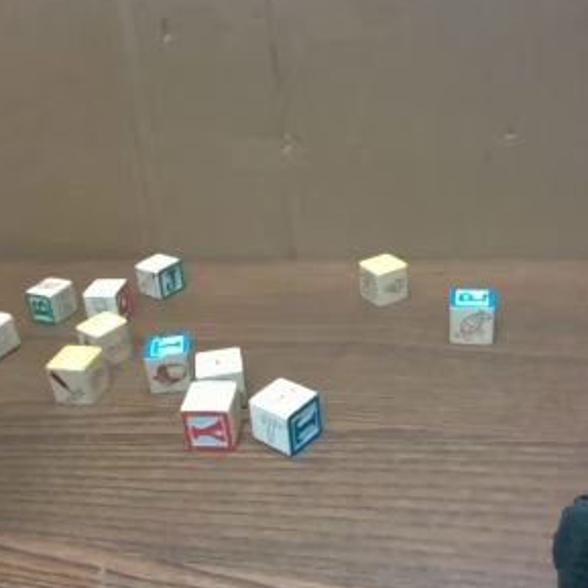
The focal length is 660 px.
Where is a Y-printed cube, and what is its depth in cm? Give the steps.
Position in the image: (285, 401)
Endpoints: (253, 399), (321, 433)
Size in the image = sqrt((321 - 253)**2 + (433 - 399)**2) = 76 px
Actual size ~ 4.6 cm
Depth = focal length * actual size / size in the image = 660 * 4.6 / 76 = 39.9 cm
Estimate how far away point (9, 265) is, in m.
0.739
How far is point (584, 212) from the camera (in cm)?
56.0
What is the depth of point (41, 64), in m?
0.652
